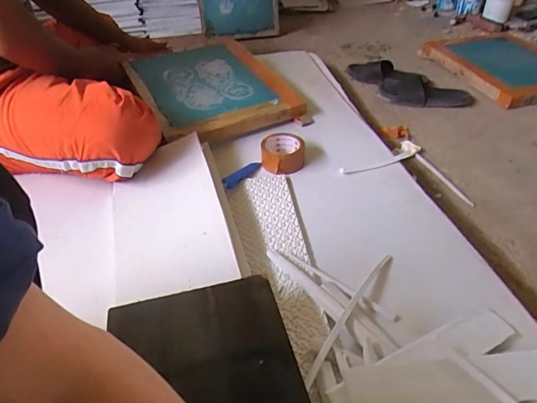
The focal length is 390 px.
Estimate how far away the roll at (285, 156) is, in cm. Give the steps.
Opposite edges: (260, 153), (304, 153)
Actual span ≈ 9.9 cm
Span in pixels = 304 − 260 = 44 px
Depth = focal length × actual span ÷ span in pixels = 390 × 9.9 ÷ 44 = 87.8 cm
